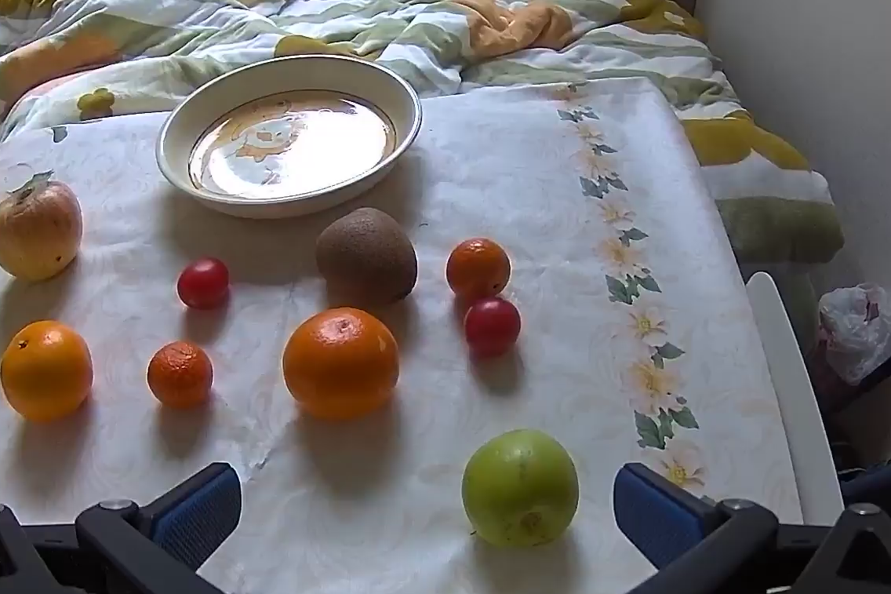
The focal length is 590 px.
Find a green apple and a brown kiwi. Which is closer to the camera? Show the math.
Green apple: at (521, 488), depth ≈ 23.3 cm
Brown kiwi: at (365, 256), depth ≈ 32.1 cm
Comparison: 23.3 < 32.1
Closer to the camera: green apple
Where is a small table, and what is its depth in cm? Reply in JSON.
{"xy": [689, 256], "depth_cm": 36.7}
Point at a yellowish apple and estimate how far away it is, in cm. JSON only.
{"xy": [34, 231], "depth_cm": 31.5}
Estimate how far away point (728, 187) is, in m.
0.582
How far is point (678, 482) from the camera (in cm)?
27.6
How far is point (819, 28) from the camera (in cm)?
74.8
